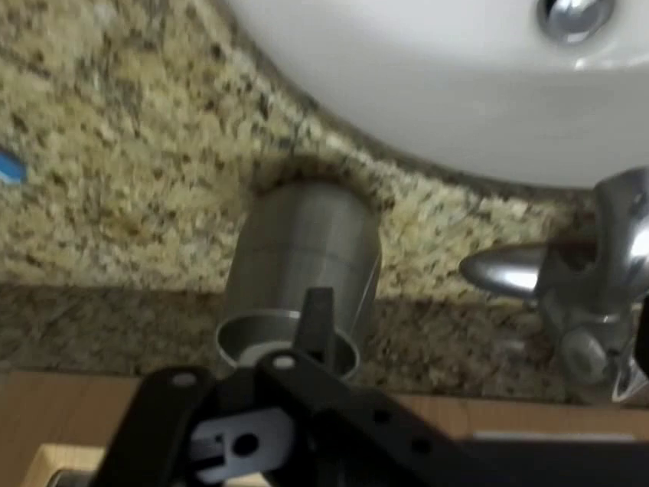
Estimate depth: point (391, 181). 34.4cm.
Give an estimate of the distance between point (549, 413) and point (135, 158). 31.6cm.
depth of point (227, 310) 30.2cm.
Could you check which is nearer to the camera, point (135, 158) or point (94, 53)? Point (94, 53).
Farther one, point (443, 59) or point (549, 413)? Point (549, 413).
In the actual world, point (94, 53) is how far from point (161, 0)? 5.5cm.
